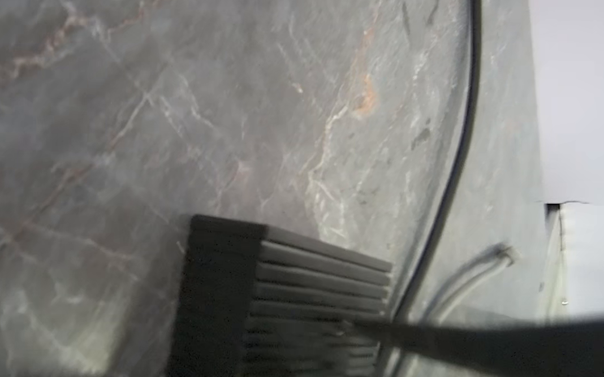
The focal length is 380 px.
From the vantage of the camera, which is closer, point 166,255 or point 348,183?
point 166,255

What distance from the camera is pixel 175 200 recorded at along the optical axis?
0.097 m

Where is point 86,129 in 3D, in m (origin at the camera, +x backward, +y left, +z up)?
(-0.078, 0.048, 0.013)

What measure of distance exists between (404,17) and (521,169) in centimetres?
27.7

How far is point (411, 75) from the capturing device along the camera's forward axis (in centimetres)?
21.2

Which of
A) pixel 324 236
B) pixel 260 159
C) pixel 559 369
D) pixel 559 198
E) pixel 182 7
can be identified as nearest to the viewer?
pixel 559 369

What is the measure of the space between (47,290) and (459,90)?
0.260 metres

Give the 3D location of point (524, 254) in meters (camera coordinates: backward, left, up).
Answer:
(-0.451, -0.222, -0.066)

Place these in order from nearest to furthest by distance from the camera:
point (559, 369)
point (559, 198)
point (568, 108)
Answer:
point (559, 369), point (568, 108), point (559, 198)

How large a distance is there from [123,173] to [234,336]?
4.4 cm

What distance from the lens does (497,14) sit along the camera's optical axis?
0.337 m

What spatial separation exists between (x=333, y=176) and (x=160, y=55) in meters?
0.085

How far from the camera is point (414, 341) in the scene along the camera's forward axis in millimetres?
96

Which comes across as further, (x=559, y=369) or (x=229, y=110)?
(x=229, y=110)

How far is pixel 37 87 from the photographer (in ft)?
0.229

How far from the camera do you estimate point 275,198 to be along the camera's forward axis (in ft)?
0.427

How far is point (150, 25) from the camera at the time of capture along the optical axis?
0.091 metres

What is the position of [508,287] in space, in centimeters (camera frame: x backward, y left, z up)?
(-40.2, -18.6, -8.9)

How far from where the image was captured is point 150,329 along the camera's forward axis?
91mm

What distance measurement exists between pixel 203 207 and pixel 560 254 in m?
0.668

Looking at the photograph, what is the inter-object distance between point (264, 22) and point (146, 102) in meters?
0.051

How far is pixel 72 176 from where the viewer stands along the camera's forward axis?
7.5 centimetres

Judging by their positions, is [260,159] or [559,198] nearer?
[260,159]
